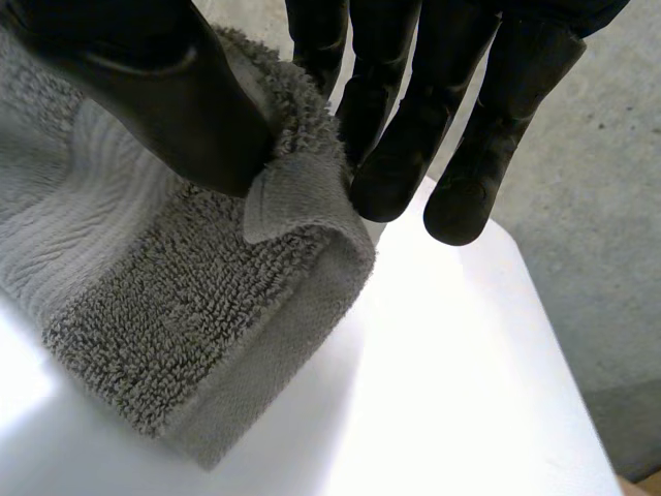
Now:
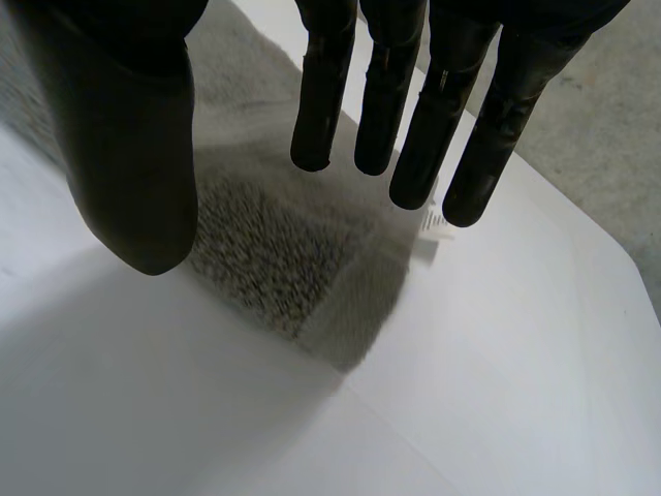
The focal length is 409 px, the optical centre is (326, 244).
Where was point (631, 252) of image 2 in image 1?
[510, 231]
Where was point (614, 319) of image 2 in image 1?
[492, 279]
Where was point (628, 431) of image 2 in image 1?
[500, 349]
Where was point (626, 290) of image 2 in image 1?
[504, 259]
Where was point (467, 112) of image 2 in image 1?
hidden
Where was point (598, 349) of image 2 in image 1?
[478, 299]
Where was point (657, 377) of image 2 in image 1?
[526, 315]
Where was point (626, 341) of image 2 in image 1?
[502, 293]
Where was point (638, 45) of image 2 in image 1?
[479, 71]
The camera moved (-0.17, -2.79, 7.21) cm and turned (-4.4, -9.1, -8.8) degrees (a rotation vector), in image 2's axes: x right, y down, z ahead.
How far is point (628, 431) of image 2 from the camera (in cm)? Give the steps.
Match in image 1: (500, 349)
Lens distortion: small
Corrected for the turn = (500, 349) rotated by (4.4, 9.1, 8.8) degrees = (561, 355)
Parallax in y = 355 - 431 = -76 px
Pixels from centre = 355 - 244 = 111 px
Depth = (focal length * move down - pixels from centre * move ahead) / parallax = (409 * (-2.79) - 111 * 7.21) / (-76) = (-1141.11 - 800.31) / (-76) = -1941.42 / (-76) = 25.5 cm
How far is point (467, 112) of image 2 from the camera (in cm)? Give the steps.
Match in image 1: hidden, so can't triangulate
Depth ≈ 58.6 cm
